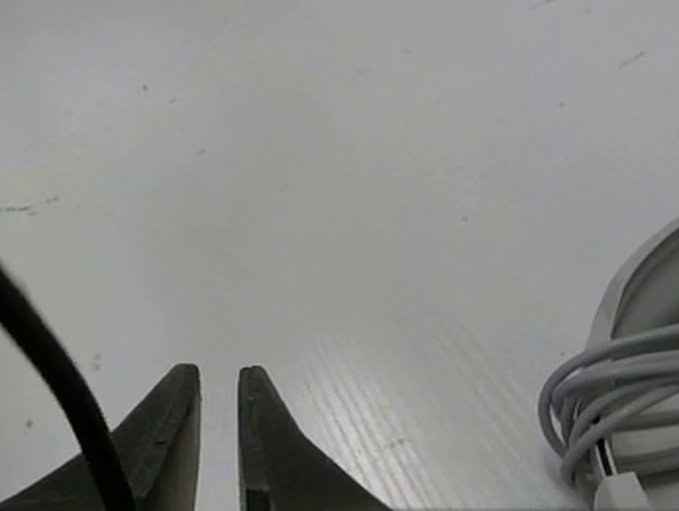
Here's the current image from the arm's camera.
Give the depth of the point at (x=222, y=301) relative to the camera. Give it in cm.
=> Around 35 cm
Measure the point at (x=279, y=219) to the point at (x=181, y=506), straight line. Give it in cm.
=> Around 26 cm
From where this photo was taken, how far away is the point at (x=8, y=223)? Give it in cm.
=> Around 41 cm
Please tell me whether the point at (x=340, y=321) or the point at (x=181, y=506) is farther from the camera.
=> The point at (x=340, y=321)
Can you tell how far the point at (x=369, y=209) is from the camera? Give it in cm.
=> Around 37 cm
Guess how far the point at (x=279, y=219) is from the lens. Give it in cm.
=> Around 37 cm
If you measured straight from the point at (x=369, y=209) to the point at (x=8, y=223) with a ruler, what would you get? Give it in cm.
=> Around 20 cm
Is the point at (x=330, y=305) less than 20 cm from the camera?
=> No
